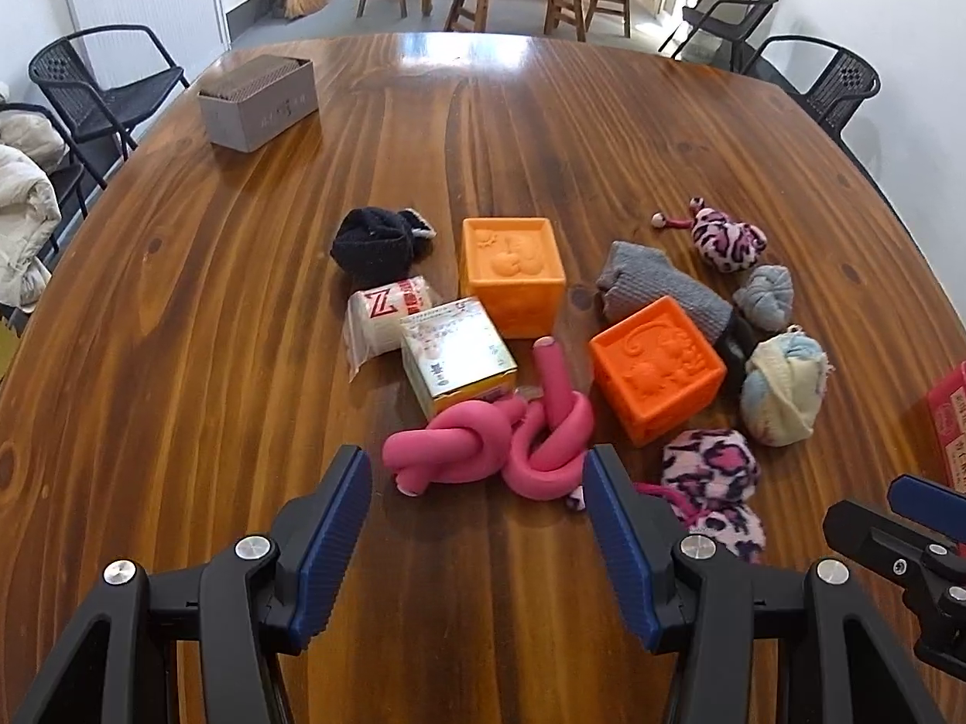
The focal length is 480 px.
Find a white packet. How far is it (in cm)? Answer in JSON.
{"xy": [388, 315], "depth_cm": 25.6}
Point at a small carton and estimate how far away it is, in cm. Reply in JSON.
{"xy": [458, 357], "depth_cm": 23.1}
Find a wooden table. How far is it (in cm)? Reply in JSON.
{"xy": [547, 137], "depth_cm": 44.1}
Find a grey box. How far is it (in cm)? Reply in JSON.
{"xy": [257, 102], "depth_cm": 37.6}
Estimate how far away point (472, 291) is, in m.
0.256
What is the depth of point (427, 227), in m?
0.333
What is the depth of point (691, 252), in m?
0.356
